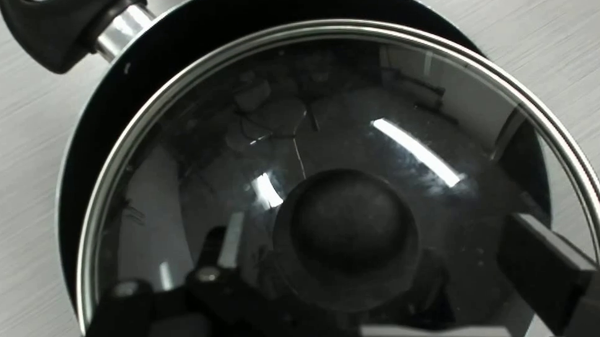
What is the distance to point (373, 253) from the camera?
166 mm

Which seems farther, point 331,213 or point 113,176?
point 113,176

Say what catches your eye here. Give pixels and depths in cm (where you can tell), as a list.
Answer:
- glass lid (324, 109)
- black pot (93, 140): 21.7 cm

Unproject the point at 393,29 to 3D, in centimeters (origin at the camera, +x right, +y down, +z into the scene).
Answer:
(4.8, -7.2, 23.7)

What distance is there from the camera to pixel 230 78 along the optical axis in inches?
9.21

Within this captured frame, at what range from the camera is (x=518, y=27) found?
36.0cm

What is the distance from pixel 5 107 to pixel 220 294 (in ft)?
0.915

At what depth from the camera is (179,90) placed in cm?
22.9

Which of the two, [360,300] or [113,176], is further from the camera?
[113,176]

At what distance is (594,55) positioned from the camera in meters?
0.365

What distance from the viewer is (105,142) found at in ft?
0.732

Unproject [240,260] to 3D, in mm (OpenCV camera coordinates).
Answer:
(-16, 26, 124)

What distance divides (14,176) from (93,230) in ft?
0.455

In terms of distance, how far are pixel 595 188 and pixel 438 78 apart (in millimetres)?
89

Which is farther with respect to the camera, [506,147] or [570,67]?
[570,67]

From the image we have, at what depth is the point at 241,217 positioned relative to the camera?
14.7cm

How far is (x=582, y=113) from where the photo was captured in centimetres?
35.8

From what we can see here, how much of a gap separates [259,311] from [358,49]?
175 mm
